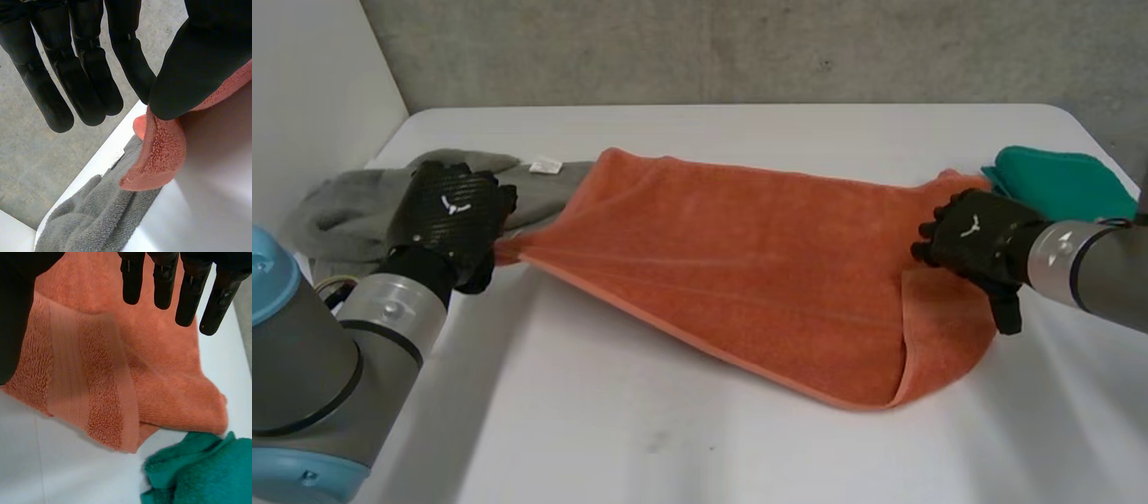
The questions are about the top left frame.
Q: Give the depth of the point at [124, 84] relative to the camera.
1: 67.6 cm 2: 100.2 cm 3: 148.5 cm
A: 1
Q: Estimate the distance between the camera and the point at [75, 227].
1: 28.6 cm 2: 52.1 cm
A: 1
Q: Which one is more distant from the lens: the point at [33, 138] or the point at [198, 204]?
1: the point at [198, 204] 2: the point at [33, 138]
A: 2
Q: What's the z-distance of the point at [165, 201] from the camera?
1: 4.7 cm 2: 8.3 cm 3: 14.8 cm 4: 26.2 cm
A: 4
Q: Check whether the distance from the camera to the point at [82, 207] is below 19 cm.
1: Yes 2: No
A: 2
